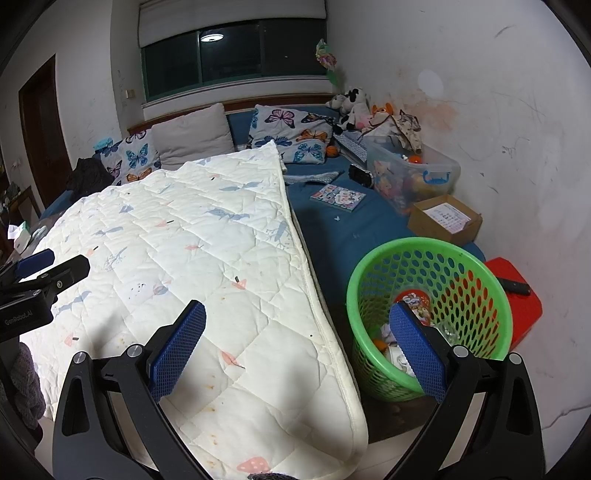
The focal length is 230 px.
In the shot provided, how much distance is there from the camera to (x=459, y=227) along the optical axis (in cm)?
70.8

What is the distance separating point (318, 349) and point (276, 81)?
2.413 meters

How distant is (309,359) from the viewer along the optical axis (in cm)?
18.3

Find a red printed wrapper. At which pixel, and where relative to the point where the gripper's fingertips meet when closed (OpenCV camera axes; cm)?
(414, 300), offset (20.6, 7.5, 22.7)

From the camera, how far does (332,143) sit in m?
1.601

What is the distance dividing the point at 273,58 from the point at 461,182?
2.190m

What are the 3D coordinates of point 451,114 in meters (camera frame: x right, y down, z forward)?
(0.685, -0.550, 0.729)

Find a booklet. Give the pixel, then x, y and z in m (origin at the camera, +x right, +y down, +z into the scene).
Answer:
[338,198], at (0.185, -0.182, 1.014)

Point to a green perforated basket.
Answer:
(457, 254)

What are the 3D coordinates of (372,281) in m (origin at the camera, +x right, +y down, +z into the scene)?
(0.123, 0.072, 0.357)

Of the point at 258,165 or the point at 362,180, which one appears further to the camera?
the point at 362,180

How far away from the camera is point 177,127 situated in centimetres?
133.5

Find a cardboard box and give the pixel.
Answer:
[443,219]

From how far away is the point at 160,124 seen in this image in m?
1.328

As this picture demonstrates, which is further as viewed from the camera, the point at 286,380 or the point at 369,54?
the point at 369,54

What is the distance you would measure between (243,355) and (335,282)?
19.24 inches

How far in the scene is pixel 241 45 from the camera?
169.9 cm

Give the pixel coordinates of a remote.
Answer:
(517, 291)

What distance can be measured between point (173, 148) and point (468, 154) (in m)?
1.782

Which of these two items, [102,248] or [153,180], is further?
[153,180]

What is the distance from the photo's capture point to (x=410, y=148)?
100.7 cm

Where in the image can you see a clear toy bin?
(418,173)

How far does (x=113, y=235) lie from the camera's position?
35.2 cm
